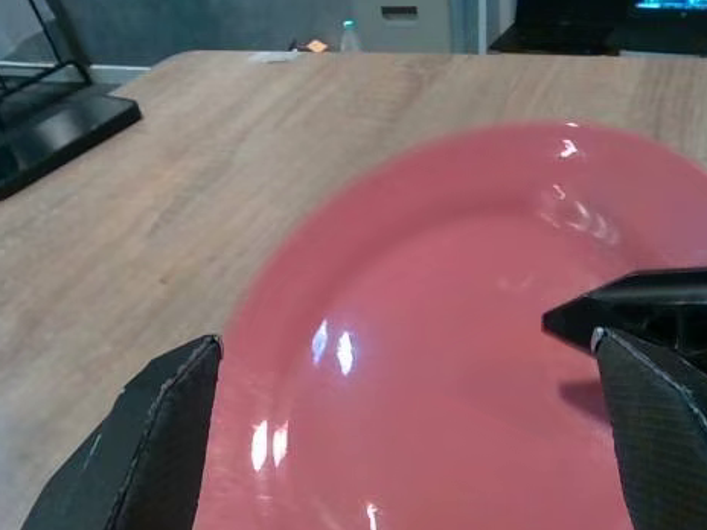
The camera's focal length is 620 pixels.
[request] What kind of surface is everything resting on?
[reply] It's a light brown tabletop with a wood grain.
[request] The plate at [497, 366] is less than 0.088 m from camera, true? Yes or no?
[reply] no
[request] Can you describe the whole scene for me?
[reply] A glossy pinkish-red plate fills much of the view, lying on a light wood-grain table and reflecting bright spots of light. Black gripper fingers come in from the lower left and the right, and a black object stands at the left edge of the table. Beyond the table there is a grey background with a clear bottle with a green cap, and part of a lit screen at the top right.
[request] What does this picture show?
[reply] A shiny pinkish-red plate sits on a wooden table, with the dark fingers of a gripper reaching in from the edges of the view.
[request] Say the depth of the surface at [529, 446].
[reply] around 0.186 m
